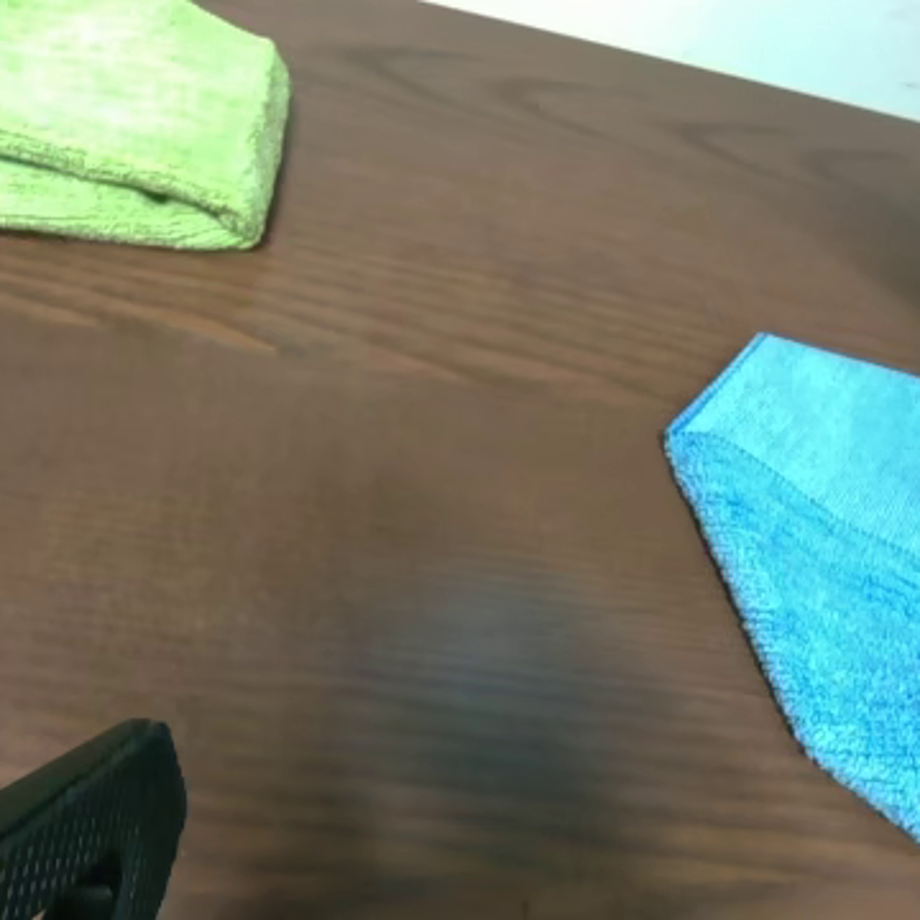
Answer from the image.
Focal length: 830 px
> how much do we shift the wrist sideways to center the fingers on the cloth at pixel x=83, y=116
175 millimeters to the left.
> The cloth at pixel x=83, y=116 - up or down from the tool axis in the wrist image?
Up.
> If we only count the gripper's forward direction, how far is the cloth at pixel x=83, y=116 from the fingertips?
266 millimeters.
